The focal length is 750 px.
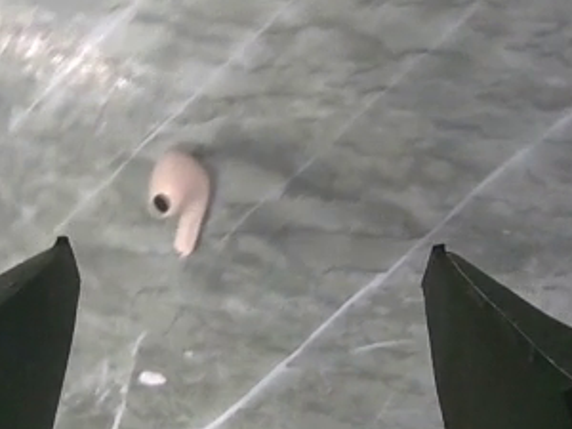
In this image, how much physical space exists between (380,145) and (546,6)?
0.056 meters

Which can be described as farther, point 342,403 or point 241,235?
point 342,403

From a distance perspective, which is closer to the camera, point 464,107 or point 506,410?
point 506,410

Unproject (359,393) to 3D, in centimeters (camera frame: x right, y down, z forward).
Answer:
(2.3, 5.6, 23.8)

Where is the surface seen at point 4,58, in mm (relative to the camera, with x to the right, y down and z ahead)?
(-76, -42, 199)

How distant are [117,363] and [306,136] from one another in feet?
0.311

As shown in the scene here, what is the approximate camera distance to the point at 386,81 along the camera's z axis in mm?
199

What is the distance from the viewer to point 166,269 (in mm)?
223

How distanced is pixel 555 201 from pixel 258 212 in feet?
0.274

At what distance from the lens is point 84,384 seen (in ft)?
0.787

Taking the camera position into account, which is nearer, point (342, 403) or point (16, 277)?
point (16, 277)

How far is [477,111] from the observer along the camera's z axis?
202 mm

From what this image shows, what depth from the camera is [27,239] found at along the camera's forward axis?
0.220m

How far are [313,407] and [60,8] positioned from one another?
5.57 inches

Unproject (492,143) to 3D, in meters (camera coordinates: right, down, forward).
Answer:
(0.056, -0.019, 0.205)

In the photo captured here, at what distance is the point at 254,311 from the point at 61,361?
90 millimetres

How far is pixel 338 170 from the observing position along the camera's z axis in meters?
0.209

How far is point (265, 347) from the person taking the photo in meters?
0.233

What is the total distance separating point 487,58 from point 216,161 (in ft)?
0.256

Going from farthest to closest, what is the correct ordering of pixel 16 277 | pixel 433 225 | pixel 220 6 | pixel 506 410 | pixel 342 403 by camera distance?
pixel 342 403 > pixel 433 225 > pixel 220 6 > pixel 16 277 > pixel 506 410

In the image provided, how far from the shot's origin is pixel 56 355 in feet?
0.455

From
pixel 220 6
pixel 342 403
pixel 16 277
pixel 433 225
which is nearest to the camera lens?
pixel 16 277

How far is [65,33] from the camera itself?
19.6cm
